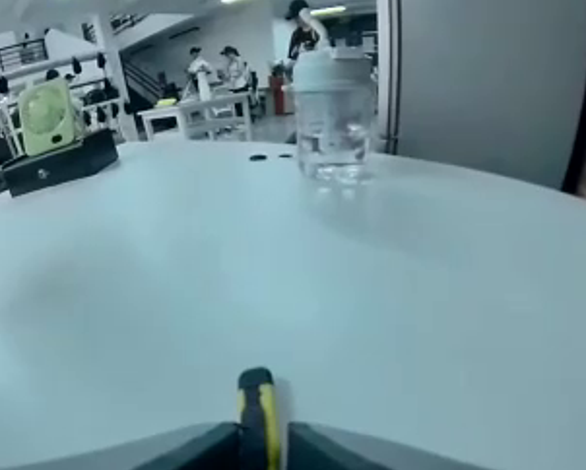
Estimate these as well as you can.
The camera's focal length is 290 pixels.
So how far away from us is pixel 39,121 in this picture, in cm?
52.2
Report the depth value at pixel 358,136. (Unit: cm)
34.1
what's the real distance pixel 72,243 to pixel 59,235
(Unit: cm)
4.8
